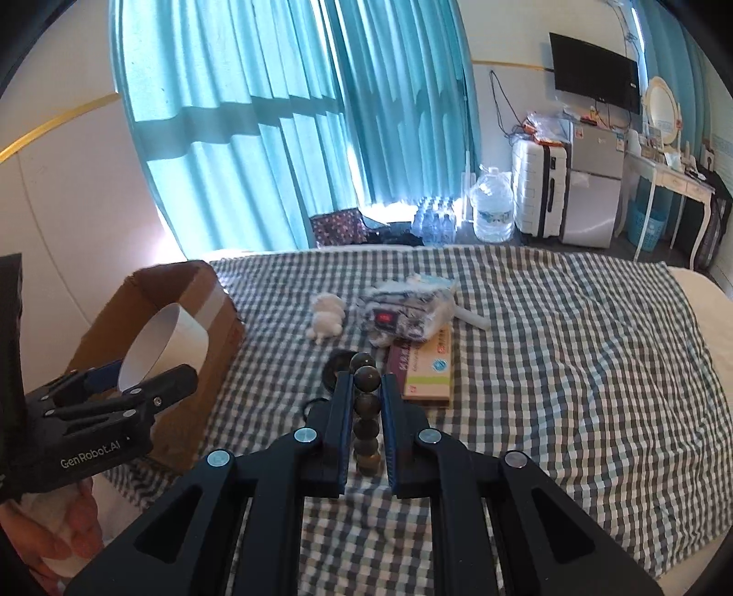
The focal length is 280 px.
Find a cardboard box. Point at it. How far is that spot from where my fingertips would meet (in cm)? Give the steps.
Where the fingertips would meet: at (367, 386), depth: about 12.9 cm
Cardboard box: at (423, 367), depth: about 30.6 cm
Forward = object depth - fingertip depth = 30.6 - 12.9 = 17.7 cm
Right of the fingertips: about 6.4 cm
Down from the fingertips: about 2.9 cm
Straight-line distance = sqrt(forward^2 + right^2 + down^2) = sqrt(17.7^2 + 6.4^2 + 2.9^2) = 19.0 cm
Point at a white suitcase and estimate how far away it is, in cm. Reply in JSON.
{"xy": [538, 166], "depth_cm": 118.3}
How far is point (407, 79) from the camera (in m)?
1.41
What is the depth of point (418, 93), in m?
1.47
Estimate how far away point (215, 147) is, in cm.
79.3
